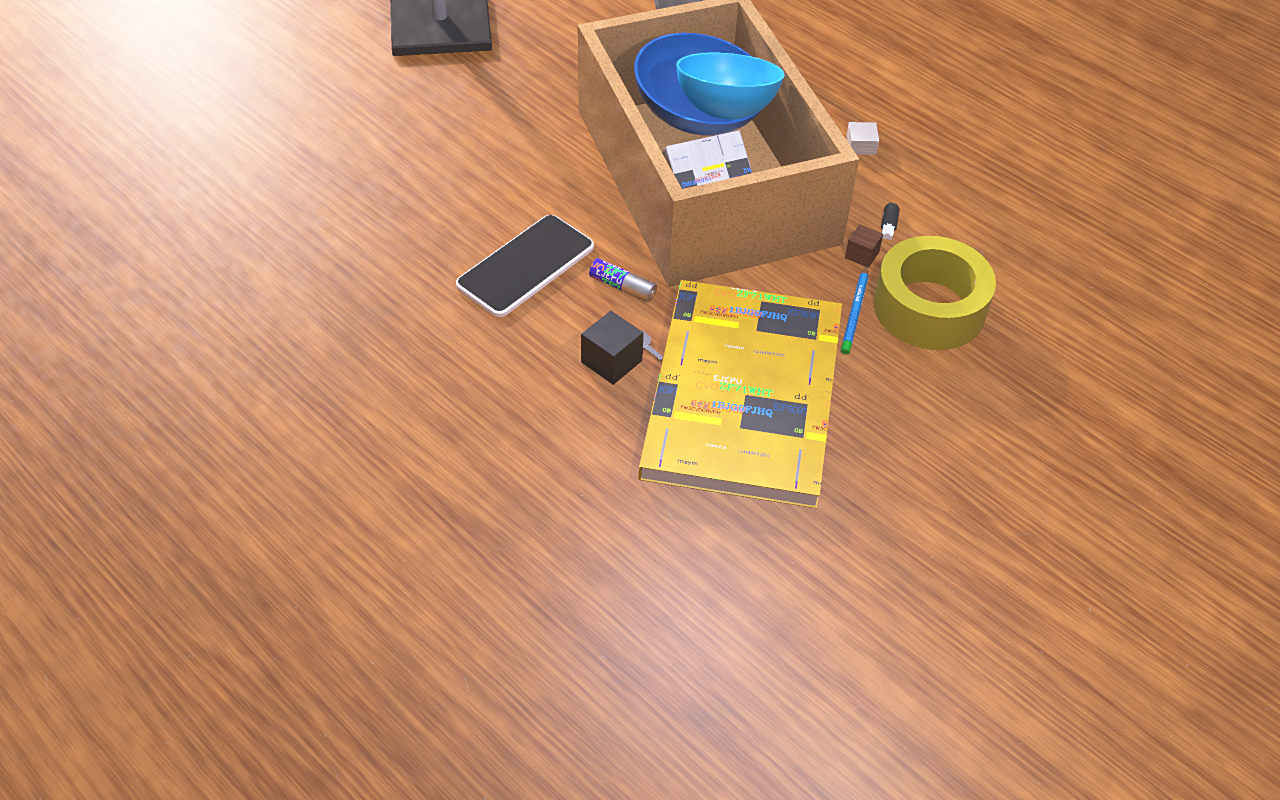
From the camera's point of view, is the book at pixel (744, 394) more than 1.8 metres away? no
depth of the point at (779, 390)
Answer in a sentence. The camera is 1.32 metres from the point at (779, 390).
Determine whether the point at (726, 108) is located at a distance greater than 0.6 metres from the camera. yes
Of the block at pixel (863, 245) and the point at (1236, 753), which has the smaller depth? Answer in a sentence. That's the point at (1236, 753).
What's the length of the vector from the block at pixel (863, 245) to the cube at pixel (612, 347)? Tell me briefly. Somewhere around 0.31 metres.
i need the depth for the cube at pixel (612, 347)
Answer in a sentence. Its depth is about 1.31 metres.
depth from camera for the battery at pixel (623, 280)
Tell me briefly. Roughly 1.41 metres.
